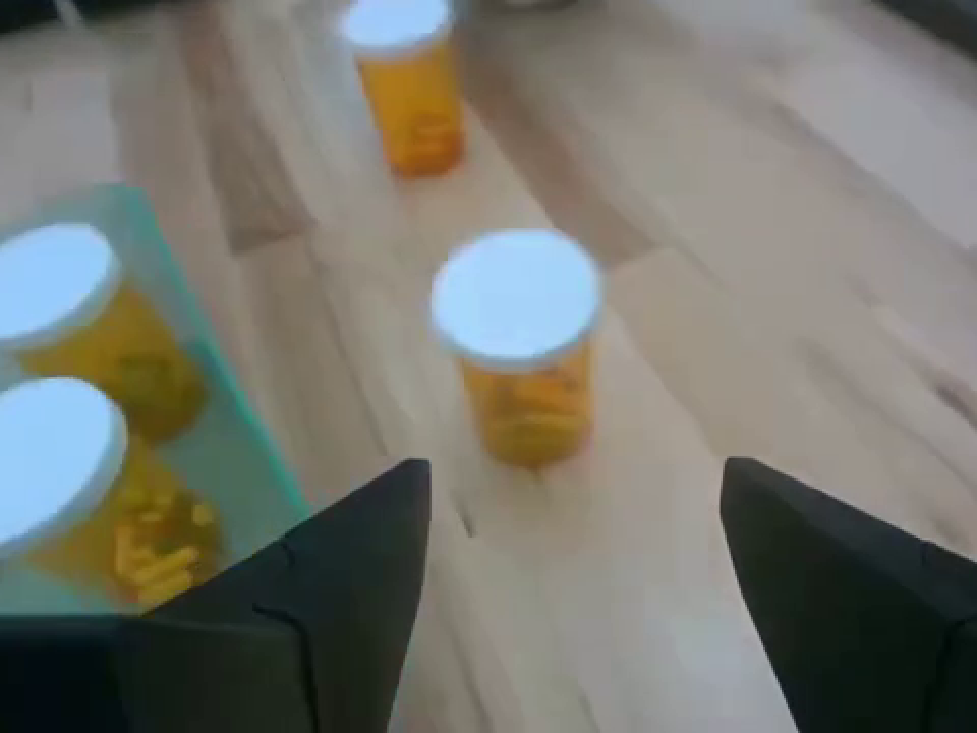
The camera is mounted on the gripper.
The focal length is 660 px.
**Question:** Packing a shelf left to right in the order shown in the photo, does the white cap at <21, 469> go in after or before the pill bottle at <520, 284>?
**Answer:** Before

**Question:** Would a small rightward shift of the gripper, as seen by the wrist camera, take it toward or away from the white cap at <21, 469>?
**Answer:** Away from

